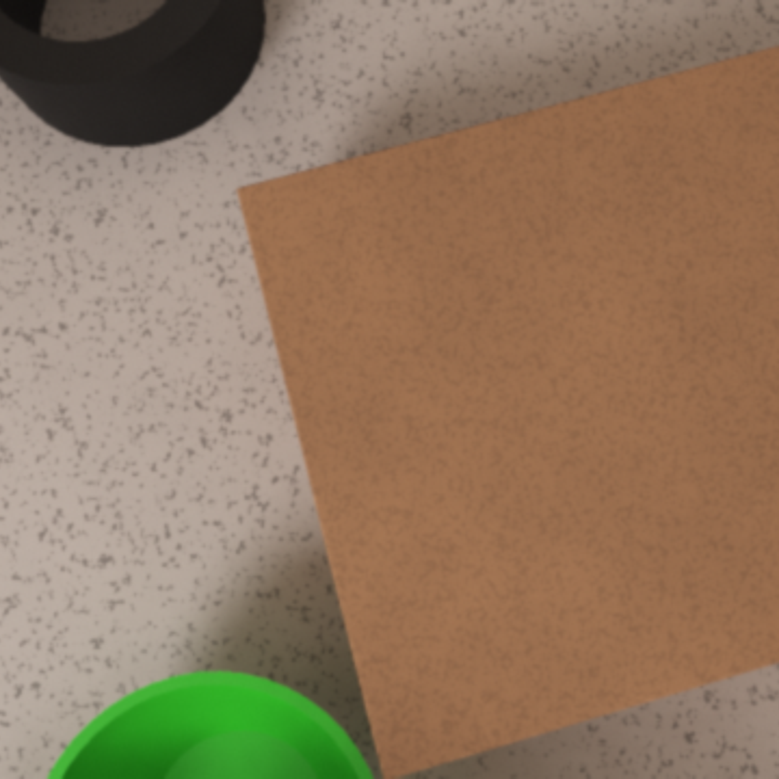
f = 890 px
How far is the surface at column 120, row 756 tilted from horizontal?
About 62 degrees.
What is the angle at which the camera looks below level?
About 78 degrees.
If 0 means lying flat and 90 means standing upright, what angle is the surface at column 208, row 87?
About 90 degrees.
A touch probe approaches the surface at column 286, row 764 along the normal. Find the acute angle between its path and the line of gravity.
About 0 degrees.
